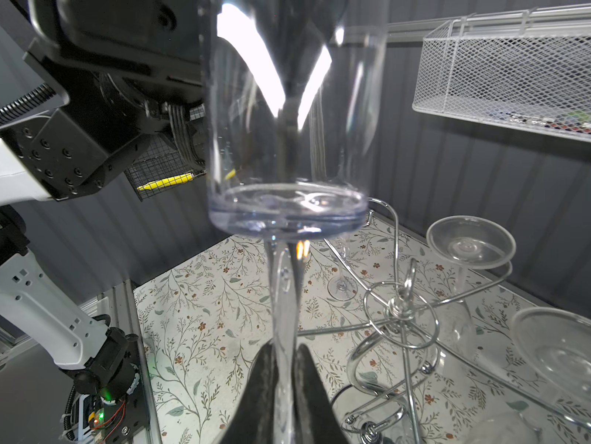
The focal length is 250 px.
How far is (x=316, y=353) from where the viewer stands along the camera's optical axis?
50.9cm

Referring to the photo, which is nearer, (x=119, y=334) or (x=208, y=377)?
(x=119, y=334)

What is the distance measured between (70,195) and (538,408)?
2.184 ft

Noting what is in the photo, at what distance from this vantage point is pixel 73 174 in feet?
0.561

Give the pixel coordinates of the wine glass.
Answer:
[286, 115]

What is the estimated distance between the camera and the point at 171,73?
0.297ft

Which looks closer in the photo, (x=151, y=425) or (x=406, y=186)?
(x=151, y=425)

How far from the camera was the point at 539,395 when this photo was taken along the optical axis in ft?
1.385

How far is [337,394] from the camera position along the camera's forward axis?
17.43 inches

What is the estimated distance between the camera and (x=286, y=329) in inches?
3.12

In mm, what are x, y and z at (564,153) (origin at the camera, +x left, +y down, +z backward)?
(-447, -106, -430)

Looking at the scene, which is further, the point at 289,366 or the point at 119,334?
the point at 119,334

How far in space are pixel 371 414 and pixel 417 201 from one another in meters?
0.501

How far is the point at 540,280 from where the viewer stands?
0.545m

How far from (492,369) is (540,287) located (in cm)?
22.9

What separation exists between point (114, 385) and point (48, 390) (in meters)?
0.209

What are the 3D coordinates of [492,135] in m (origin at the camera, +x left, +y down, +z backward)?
(-0.384, -0.159, -0.499)

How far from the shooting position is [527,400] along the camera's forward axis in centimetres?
41.8
